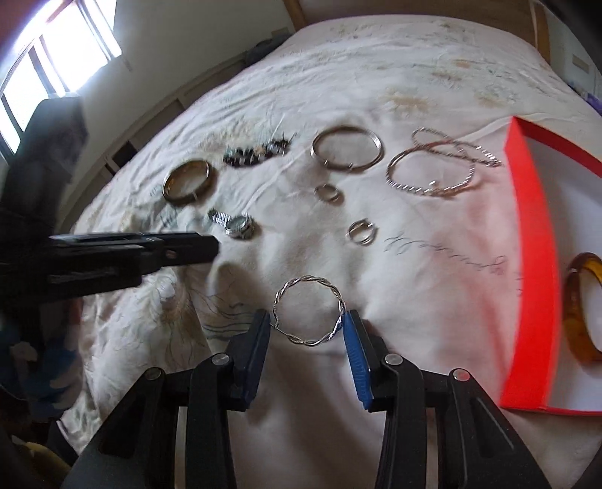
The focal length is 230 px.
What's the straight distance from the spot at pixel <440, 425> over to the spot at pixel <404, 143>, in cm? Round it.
22 cm.
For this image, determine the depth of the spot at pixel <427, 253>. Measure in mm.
121 mm.
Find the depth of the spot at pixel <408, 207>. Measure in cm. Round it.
15 cm.
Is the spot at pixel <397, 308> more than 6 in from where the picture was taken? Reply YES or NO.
NO.
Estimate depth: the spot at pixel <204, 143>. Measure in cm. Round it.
31 cm.
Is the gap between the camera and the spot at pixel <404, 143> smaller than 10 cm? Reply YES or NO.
NO.
